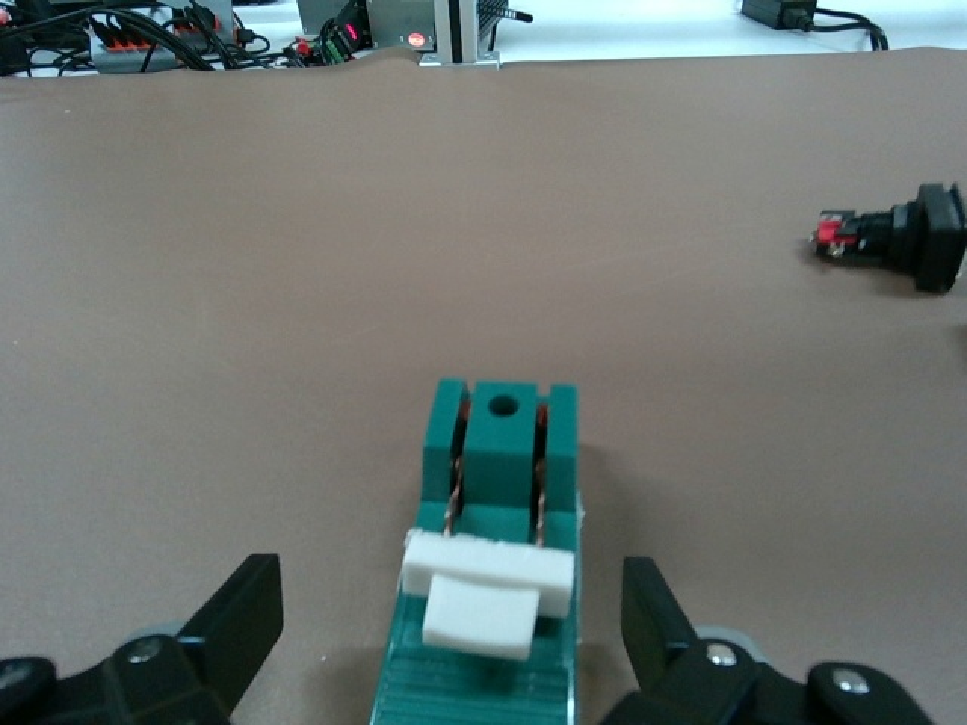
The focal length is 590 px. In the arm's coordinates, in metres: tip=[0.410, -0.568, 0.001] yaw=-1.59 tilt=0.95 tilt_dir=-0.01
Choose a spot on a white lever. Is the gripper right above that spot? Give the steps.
White lever: at (487, 580)
Spot straight below the gripper: (451, 590)
Error right in the image ≈ 0.011 m
Error up in the image ≈ -0.018 m
Image right, in the arm's axes = (cos(yaw), sin(yaw)) = (cos(-1.59), sin(-1.59)) = (-0.019, -1.000)
Image up, in the arm's axes = (-sin(yaw), cos(yaw)) = (1.000, -0.019)
Move = error right · image right + error up · image up = 0.011 · (-0.019, -1.000) + (-0.018) · (1.000, -0.019) = (-0.018, -0.011) m
New position = tip + move = (0.410, -0.568) + (-0.018, -0.011) = (0.392, -0.579) m
Length of the move = √((-0.018)² + (-0.011)²) = 0.021 m
Lined up (within 0.02 m)? 0.021 ≥ 0.02, so no
